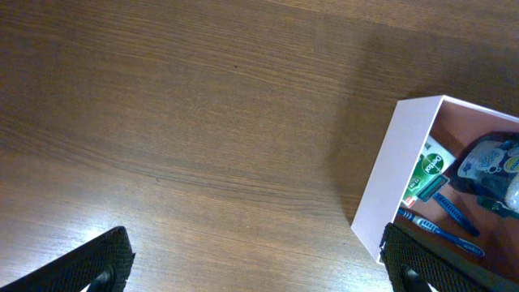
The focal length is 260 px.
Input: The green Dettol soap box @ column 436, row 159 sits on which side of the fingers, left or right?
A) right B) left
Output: A) right
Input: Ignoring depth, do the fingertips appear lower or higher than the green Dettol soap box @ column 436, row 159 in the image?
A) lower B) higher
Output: A) lower
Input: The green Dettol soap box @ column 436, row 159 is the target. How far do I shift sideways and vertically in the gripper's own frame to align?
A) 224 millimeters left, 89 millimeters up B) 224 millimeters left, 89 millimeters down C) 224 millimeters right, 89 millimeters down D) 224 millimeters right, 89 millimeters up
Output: C) 224 millimeters right, 89 millimeters down
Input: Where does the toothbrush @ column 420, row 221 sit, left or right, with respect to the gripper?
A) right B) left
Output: A) right
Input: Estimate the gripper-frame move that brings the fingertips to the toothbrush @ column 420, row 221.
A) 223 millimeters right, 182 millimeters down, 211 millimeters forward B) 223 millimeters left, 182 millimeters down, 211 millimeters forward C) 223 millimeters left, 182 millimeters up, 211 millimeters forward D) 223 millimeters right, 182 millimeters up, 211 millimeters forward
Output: A) 223 millimeters right, 182 millimeters down, 211 millimeters forward
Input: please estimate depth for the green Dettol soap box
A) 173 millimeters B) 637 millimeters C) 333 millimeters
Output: C) 333 millimeters
